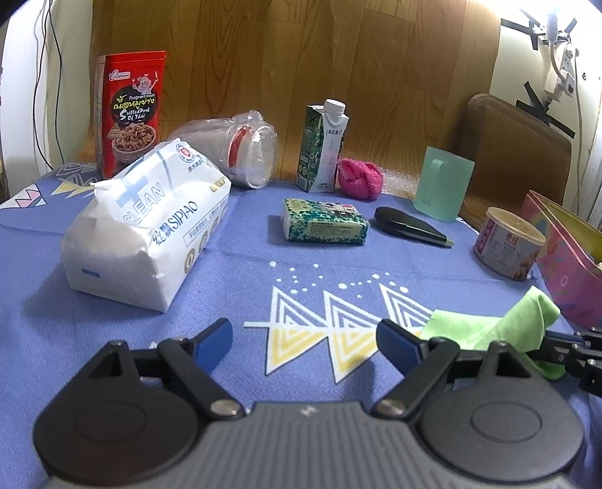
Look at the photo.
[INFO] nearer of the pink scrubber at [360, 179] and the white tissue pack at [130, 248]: the white tissue pack
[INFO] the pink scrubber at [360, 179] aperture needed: 0.065 m
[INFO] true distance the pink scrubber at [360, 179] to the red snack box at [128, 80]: 0.348 m
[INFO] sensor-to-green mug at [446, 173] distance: 0.355 m
